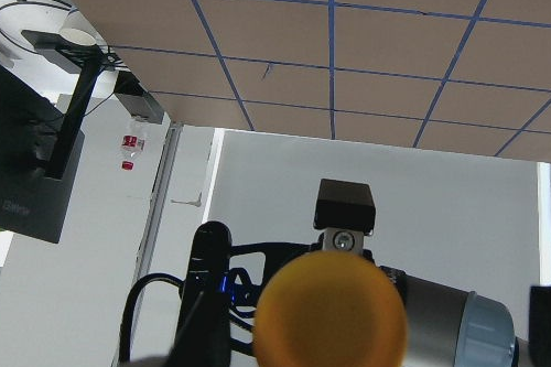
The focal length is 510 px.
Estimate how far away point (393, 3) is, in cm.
83.7
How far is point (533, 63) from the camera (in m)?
0.97
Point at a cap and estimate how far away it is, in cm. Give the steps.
Location: (331, 317)
Edges: (255, 316), (406, 316)
Apparent size = 406 - 255 = 151 px
Actual size ≈ 5.2 cm
Distance = focal length * actual size / apparent size = 510 * 5.2 / 151 = 17.6 cm
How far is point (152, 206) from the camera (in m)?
1.44
